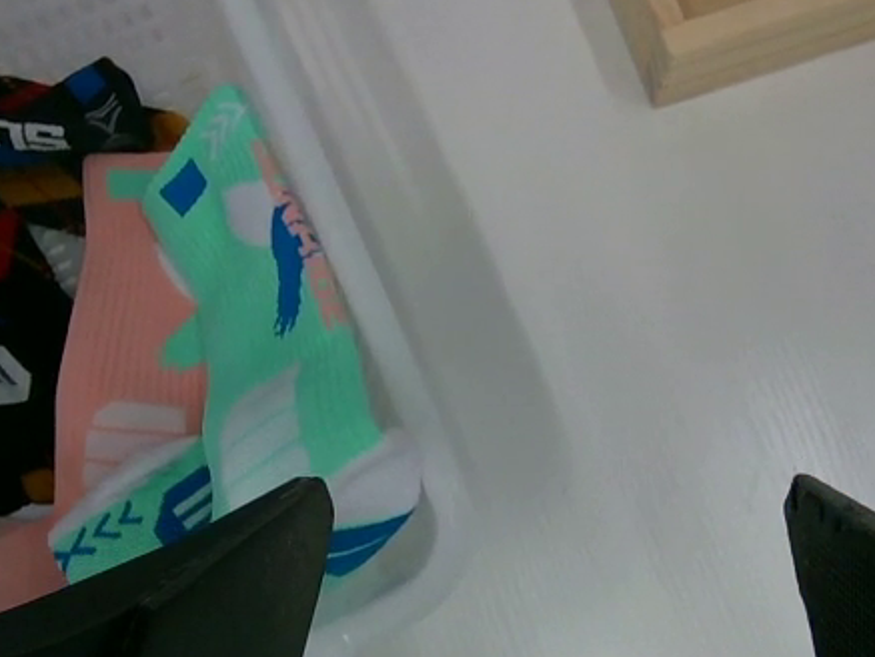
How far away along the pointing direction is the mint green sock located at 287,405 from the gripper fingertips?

0.092 m from the fingertips.

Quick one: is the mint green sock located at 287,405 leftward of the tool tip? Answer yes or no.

yes

